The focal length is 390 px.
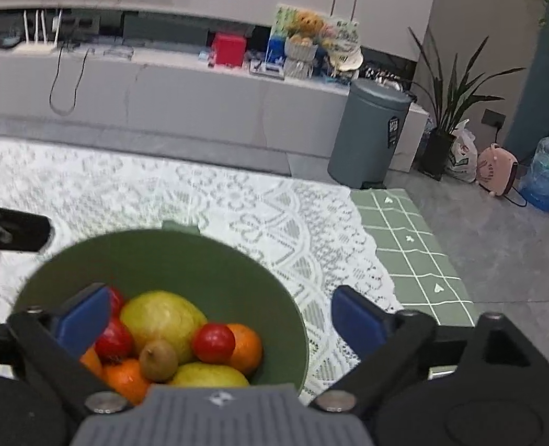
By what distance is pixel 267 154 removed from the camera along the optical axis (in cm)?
164.1

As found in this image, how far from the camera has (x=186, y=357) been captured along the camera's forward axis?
10.30 inches

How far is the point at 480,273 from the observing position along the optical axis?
1264 mm

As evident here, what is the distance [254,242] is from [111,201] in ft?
0.61

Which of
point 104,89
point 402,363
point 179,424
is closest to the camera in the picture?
point 179,424

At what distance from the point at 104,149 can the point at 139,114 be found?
225 mm

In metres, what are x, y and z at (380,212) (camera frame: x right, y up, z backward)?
(0.161, 0.015, -0.582)

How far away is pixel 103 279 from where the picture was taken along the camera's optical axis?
29.2cm

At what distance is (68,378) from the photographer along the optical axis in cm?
5.9

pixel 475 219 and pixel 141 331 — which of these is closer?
pixel 141 331

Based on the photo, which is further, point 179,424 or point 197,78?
point 197,78

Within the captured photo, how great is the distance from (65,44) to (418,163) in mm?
1762

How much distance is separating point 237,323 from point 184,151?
1.31 meters

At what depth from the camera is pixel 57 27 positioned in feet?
4.62

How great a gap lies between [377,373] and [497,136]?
95.66 inches

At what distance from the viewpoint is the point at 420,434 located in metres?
0.05

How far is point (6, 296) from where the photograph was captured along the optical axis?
0.969 feet

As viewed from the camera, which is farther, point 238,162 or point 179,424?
point 238,162

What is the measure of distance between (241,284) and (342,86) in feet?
4.91

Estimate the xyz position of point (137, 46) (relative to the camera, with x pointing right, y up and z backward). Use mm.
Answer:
(-606, 796, -1565)

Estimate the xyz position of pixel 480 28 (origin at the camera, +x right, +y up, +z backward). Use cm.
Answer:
(110.0, 96.1, -163.8)

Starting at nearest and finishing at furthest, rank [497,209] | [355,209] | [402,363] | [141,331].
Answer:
1. [402,363]
2. [141,331]
3. [355,209]
4. [497,209]

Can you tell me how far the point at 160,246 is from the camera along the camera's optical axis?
1.009 feet
